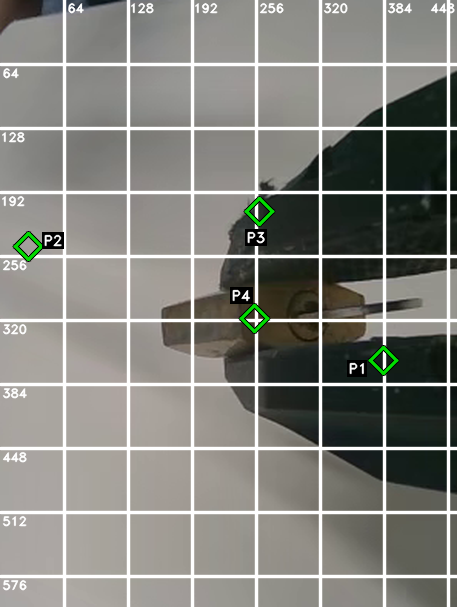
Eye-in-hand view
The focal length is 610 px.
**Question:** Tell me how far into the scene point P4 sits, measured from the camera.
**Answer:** 9.1 centimetres

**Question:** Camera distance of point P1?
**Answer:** 6.3 centimetres

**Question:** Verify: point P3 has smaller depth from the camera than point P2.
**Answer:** yes

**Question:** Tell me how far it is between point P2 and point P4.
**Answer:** 24.1 centimetres

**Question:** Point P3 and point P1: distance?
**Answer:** 2.9 centimetres

